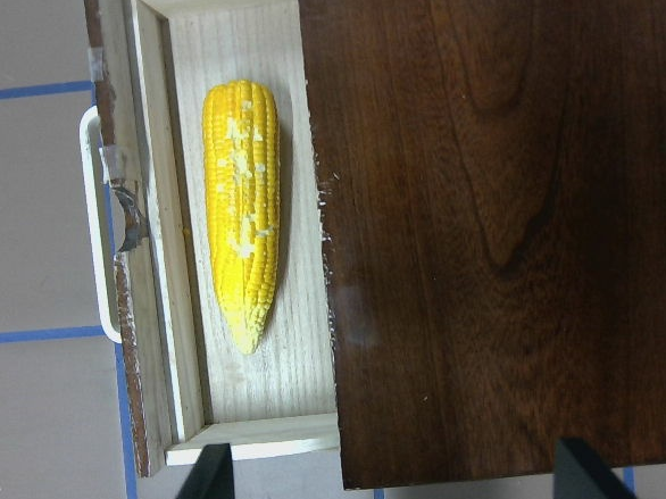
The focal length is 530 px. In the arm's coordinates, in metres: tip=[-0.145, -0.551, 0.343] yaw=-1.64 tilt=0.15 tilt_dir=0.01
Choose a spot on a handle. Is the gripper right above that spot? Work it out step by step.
Handle: pixel (89, 130)
Spot straight below the gripper: (376, 374)
Gap right in the image ≈ -0.194 m
Gap up in the image ≈ 0.160 m
Image right, in the arm's axes = (cos(yaw), sin(yaw)) = (cos(-1.64), sin(-1.64)) = (-0.069, -0.998)
Image up, in the arm's axes = (-sin(yaw), cos(yaw)) = (0.998, -0.069)
Move = gap right × image right + gap up × image up = -0.194 × (-0.069, -0.998) + 0.160 × (0.998, -0.069) = (0.173, 0.183) m
Goal = tip + move = (-0.145, -0.551) + (0.173, 0.183) = (0.028, -0.368) m
Distance to move = √(0.173² + 0.183²) = 0.252 m
Lined up (within 0.02 m)? 0.252 ≥ 0.02, so no
